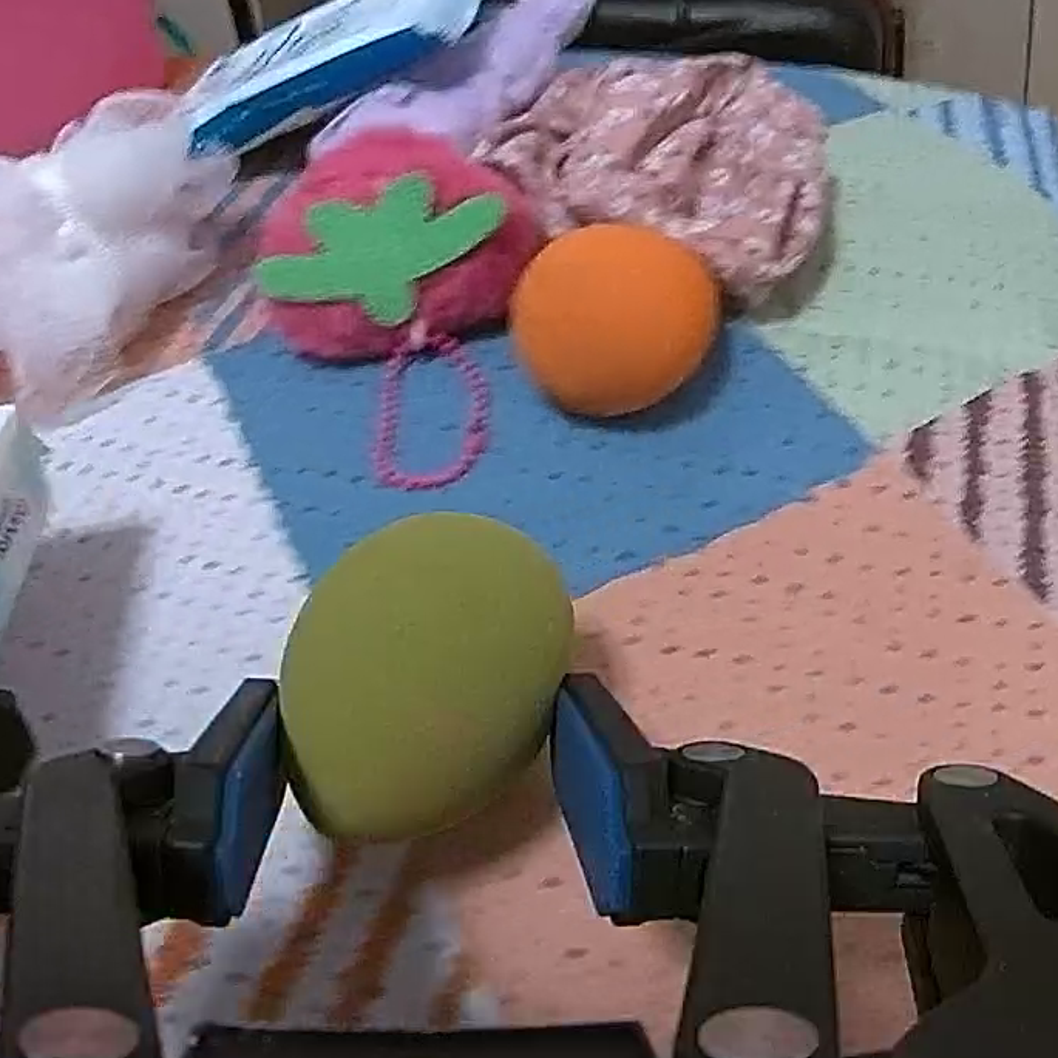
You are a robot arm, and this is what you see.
From the viewpoint of this photo, the patchwork-covered bench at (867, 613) is 7.8 in away.
The green egg-shaped sponge lies at roughly 5.4 in from the camera.
The orange foam ball is approximately 1.7 in in width.
